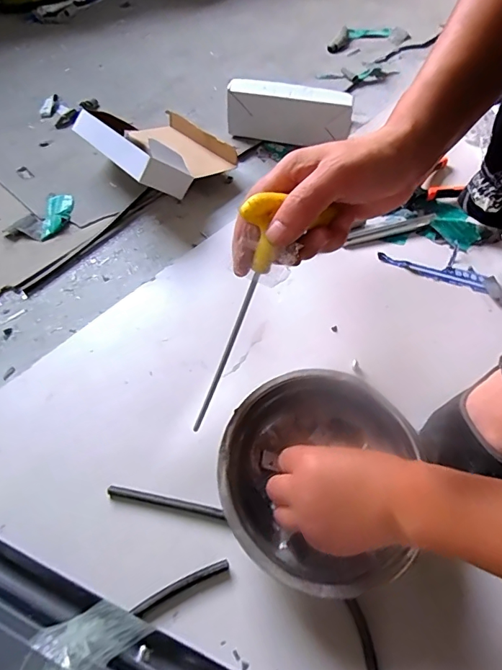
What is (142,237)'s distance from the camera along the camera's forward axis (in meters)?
0.672

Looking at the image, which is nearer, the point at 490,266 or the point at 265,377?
the point at 265,377

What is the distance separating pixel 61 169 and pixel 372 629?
2.545 feet

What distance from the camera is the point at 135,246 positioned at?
661 mm

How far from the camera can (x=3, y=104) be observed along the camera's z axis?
0.904 metres

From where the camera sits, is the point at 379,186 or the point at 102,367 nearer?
the point at 379,186

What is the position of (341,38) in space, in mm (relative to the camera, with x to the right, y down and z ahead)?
(236, -772, 1037)

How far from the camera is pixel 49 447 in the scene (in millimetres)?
496

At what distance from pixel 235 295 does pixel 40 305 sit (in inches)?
10.29

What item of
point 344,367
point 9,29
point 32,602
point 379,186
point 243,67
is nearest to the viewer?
point 379,186

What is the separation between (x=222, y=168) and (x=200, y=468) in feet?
1.549

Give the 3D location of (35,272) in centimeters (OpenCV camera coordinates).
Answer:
(-30.5, -9.2, 63.2)

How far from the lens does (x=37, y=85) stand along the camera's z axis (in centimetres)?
94.0

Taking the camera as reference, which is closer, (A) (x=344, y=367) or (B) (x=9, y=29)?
(A) (x=344, y=367)

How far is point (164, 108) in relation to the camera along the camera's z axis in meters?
0.887

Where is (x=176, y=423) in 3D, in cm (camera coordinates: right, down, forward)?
(-7.9, 9.1, 50.3)

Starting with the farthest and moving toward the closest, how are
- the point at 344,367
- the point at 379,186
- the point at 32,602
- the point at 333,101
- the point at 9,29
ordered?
the point at 9,29 > the point at 333,101 > the point at 344,367 > the point at 32,602 > the point at 379,186

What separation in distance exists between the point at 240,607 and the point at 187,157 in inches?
24.93

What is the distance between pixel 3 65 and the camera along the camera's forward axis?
1.013 meters

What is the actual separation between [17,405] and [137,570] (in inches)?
8.96

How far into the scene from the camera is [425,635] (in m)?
0.401

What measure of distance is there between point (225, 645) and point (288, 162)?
38.0 cm

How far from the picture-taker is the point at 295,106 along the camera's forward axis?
72.6cm
